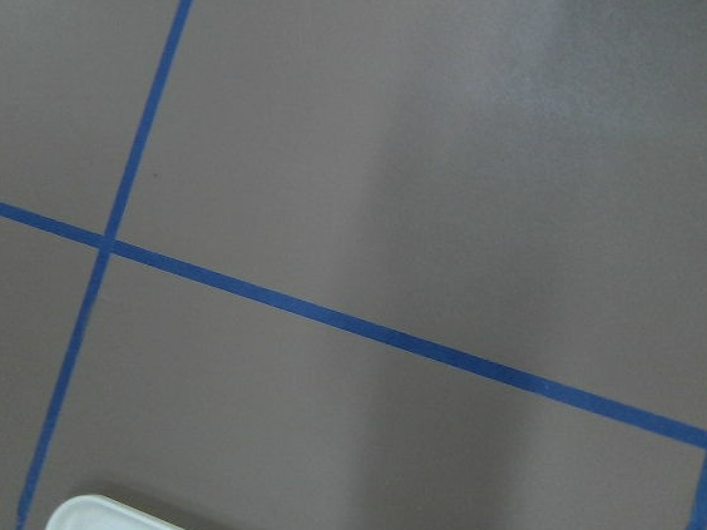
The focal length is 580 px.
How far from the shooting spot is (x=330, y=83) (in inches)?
15.25

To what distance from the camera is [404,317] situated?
36.3cm

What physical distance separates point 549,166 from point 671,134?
7.0cm

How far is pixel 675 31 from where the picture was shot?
0.344 meters

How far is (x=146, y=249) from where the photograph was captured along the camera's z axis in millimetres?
406

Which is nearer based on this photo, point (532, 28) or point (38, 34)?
point (532, 28)

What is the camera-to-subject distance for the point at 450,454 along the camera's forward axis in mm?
350

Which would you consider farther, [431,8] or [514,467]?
[431,8]

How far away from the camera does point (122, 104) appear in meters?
0.421

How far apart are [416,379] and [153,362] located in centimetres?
18.1

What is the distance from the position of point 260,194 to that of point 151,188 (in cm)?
8.3

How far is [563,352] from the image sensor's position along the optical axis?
1.121 feet

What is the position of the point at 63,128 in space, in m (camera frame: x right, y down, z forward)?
(-0.219, -0.103, 0.430)

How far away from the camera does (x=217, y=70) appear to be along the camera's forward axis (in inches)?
16.00

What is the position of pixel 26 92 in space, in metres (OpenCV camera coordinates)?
(-0.253, -0.134, 0.440)

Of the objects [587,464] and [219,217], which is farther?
[219,217]

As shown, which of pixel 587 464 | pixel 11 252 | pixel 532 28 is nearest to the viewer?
pixel 587 464

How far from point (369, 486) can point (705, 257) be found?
9.36 inches

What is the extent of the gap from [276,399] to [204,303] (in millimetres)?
81

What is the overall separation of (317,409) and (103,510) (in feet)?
0.539

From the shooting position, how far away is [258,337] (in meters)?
0.382

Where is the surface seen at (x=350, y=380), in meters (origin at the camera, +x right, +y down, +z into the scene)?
(-0.002, 0.073, 0.367)

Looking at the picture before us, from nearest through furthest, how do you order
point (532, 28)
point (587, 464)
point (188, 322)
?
1. point (587, 464)
2. point (532, 28)
3. point (188, 322)
